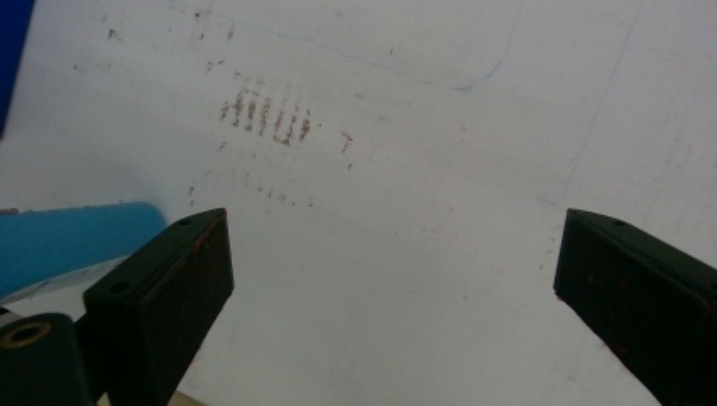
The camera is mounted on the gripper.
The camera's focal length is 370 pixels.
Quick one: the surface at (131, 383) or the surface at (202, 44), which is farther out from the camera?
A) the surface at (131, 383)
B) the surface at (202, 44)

B) the surface at (202, 44)

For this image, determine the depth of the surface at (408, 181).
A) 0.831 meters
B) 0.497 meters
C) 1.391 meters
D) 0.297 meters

D) 0.297 meters

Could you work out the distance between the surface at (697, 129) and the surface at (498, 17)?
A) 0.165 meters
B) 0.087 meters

A) 0.165 meters

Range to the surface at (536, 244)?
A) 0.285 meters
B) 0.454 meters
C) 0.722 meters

A) 0.285 meters

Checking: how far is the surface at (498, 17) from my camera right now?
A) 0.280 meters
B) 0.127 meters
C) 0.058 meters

A) 0.280 meters

